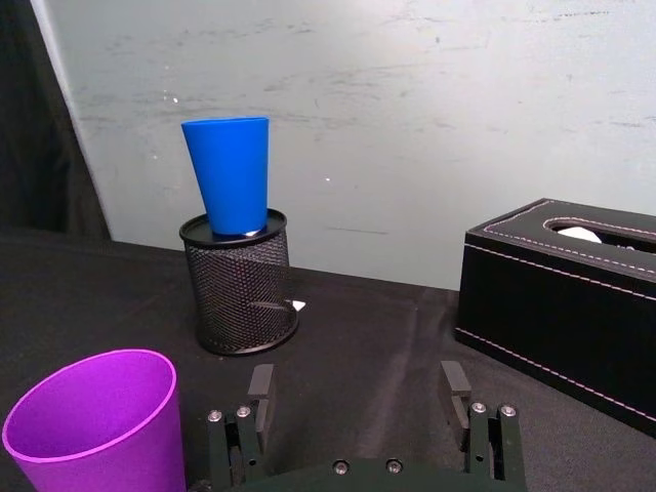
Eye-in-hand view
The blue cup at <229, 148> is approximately 2.0 in in width.
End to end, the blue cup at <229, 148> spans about 3.3 in.
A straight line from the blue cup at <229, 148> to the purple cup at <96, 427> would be 7.1 in long.
